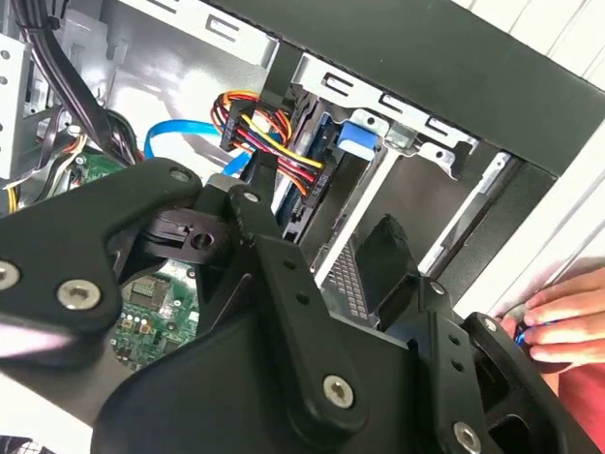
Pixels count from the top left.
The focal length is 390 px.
estimated 3D distance, the spot at (322, 223) to the spot at (32, 123) = 19 cm
the spot at (32, 123) camera distance = 23 cm
far object the spot at (420, 441) vs the spot at (322, 223) = the spot at (322, 223)
farther from viewpoint the spot at (278, 90) vs the spot at (431, 272) = the spot at (431, 272)
